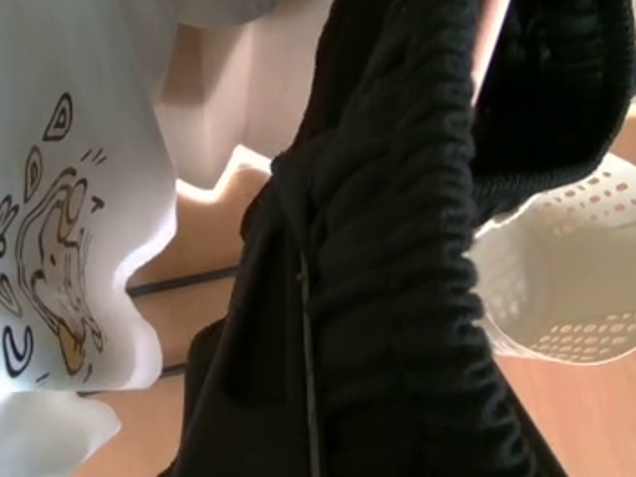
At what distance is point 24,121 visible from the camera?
0.976ft

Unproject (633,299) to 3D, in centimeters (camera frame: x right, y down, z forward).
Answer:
(54.7, 10.5, 102.8)

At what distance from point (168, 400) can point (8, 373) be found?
2.753 feet

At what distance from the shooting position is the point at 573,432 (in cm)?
121.8

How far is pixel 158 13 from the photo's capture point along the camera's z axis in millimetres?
436

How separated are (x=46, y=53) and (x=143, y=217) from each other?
14.48 inches

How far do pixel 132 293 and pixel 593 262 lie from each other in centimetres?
88.2

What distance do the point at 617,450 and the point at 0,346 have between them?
1.28m

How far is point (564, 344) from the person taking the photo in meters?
1.06

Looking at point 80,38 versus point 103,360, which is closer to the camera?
point 80,38

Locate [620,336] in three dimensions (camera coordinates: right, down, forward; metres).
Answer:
(0.510, 0.166, 0.996)

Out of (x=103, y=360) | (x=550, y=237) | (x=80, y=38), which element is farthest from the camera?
(x=550, y=237)

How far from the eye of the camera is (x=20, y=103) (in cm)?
28.5

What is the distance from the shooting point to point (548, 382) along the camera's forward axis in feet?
4.06

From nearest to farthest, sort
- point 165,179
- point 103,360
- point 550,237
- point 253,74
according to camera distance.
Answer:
point 103,360
point 165,179
point 253,74
point 550,237

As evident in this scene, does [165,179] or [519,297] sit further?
[519,297]

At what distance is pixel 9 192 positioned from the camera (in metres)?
0.31

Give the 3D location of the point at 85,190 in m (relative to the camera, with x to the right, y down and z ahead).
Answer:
(-0.187, -0.039, 0.460)

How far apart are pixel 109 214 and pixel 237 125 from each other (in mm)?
525

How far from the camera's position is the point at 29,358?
32.1cm

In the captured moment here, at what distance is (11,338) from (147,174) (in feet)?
0.99

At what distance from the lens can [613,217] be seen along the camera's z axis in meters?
1.08

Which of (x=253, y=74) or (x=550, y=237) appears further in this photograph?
(x=550, y=237)
